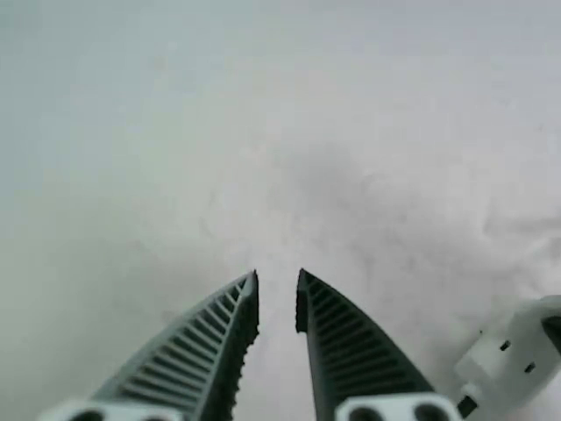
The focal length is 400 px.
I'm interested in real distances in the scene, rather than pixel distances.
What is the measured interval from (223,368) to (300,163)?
0.512 feet

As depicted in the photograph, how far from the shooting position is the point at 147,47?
27.8 centimetres

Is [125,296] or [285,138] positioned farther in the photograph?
[285,138]

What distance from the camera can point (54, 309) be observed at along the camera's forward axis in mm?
204

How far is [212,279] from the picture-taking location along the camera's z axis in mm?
204

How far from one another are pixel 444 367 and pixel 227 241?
0.390ft

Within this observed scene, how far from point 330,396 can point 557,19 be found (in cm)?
28.7

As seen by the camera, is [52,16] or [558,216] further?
[52,16]

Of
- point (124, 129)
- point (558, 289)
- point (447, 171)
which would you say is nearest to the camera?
point (558, 289)

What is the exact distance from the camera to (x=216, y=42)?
0.898 feet

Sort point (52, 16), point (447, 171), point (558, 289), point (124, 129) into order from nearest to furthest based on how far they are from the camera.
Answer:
point (558, 289), point (447, 171), point (124, 129), point (52, 16)

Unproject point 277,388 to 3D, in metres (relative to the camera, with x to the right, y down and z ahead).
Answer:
(0.003, 0.082, 0.180)

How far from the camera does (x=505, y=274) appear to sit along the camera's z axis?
0.19 meters

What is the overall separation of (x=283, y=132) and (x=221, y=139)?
3.8 centimetres

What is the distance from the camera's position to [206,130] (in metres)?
0.24

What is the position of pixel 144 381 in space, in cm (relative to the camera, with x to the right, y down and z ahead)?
(-2.6, 3.6, 8.2)

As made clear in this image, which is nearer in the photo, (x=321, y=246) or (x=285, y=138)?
(x=321, y=246)

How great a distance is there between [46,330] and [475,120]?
25.6 centimetres

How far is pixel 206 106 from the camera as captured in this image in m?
0.25

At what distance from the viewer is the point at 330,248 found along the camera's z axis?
206 mm

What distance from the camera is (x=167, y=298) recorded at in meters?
0.20

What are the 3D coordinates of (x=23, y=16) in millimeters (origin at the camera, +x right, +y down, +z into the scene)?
(-187, -143, 299)

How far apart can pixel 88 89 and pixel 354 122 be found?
176 millimetres
